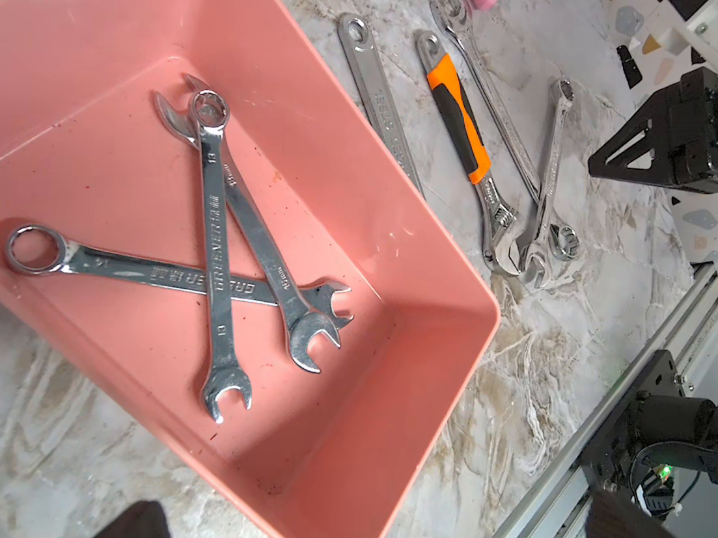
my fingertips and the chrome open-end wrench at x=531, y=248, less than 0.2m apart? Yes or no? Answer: No.
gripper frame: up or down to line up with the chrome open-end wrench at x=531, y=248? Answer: Down.
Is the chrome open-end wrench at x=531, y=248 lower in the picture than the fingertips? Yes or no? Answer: No.
